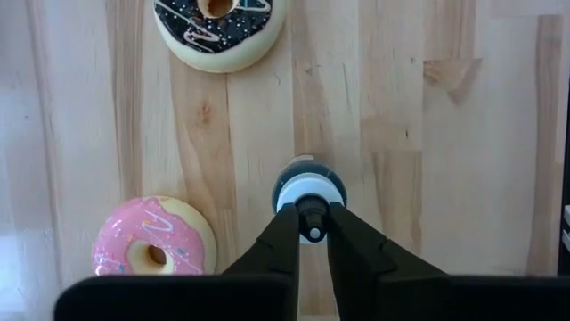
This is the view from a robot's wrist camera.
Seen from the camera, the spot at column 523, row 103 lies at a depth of 7.7 in.
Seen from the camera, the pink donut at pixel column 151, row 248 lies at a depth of 7.8 in.
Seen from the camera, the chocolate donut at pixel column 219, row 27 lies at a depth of 6.7 in.
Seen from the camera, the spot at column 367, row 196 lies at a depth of 8.1 in.
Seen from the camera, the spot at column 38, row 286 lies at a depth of 8.8 in.
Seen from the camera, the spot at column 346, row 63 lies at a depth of 7.7 in.
